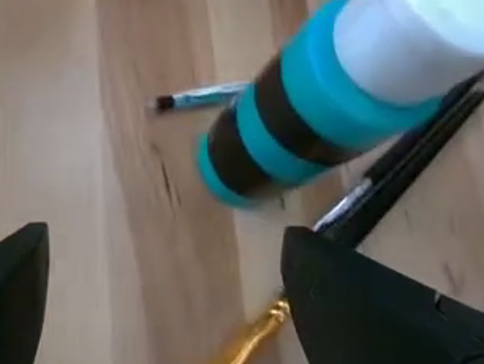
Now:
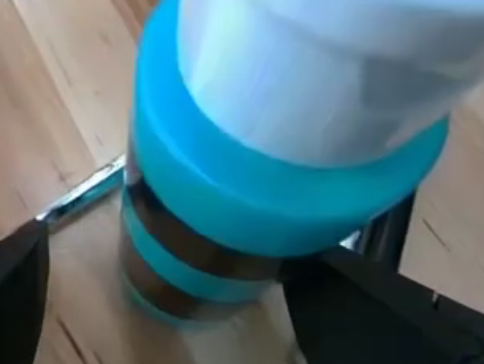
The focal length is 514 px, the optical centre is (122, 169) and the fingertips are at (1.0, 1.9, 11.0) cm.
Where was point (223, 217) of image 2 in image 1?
[323, 114]
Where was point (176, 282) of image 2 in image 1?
[256, 156]
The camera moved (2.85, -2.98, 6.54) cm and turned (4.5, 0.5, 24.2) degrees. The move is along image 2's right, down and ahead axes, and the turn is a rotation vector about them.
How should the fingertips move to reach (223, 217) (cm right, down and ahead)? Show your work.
In image 1: (323, 114)
Lens distortion: small
Without the rotation = (323, 114) rotated by (-4.5, -0.5, -24.2) degrees = (284, 78)
Shift in y = 78 - 217 = -139 px
Pixels from centre = 78 - 169 = -91 px
Depth = (focal length * move down - pixels from centre * move ahead) / shift = (514 * (-2.98) - (-91) * 6.54) / (-139) = (-1531.72 - (-595.14)) / (-139) = -936.58 / (-139) = 6.7 cm
Right of the camera = (x - centre x) * depth / focal length = (223 - 122) * 6.7 / 514 = 1.3 cm
Down from the camera = (y - centre y) * depth / focal length = (217 - 169) * 6.7 / 514 = 0.6 cm
From the fingertips = (right, down, depth) - fingertips = (1.3, 0.6, 6.7) - (1.0, 1.9, 11.0) = (0.3, -1.3, -4.3) cm
Would closing now pinch that exact spot? no
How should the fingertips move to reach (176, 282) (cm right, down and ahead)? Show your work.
In image 1: (256, 156)
Lens distortion: small
Without the rotation = (256, 156) rotated by (-4.5, -0.5, -24.2) degrees = (242, 143)
Shift in y = 143 - 282 = -139 px
Pixels from centre = 143 - 169 = -26 px
Depth = (focal length * move down - pixels from centre * move ahead) / shift = (514 * (-2.98) - (-26) * 6.54) / (-139) = (-1531.72 - (-170.04)) / (-139) = -1361.68 / (-139) = 9.8 cm
Right of the camera = (x - centre x) * depth / focal length = (176 - 122) * 9.8 / 514 = 1.0 cm
Down from the camera = (y - centre y) * depth / focal length = (282 - 169) * 9.8 / 514 = 2.2 cm
From the fingertips = (right, down, depth) - fingertips = (1.0, 2.2, 9.8) - (1.0, 1.9, 11.0) = (0.0, 0.3, -1.2) cm
Would closing now pinch that exact spot? yes
